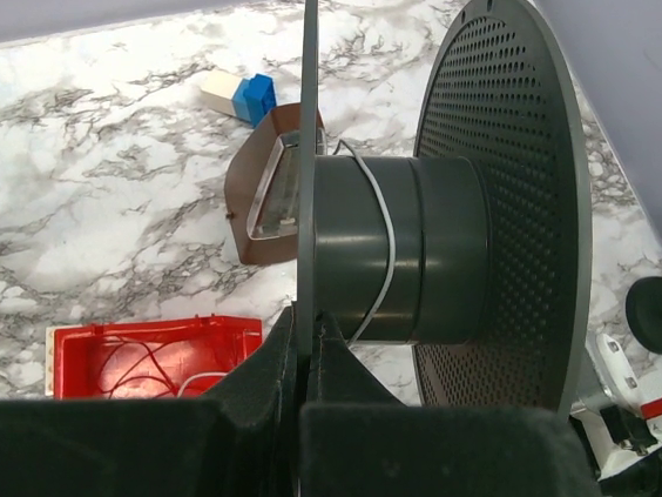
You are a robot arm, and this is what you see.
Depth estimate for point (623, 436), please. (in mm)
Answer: 214 mm or so.
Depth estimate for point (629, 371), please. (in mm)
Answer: 218 mm or so.
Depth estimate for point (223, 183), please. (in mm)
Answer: 531 mm or so.
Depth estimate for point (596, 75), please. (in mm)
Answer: 738 mm or so.
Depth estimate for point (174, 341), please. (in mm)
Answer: 472 mm or so.
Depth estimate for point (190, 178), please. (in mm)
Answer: 523 mm or so.
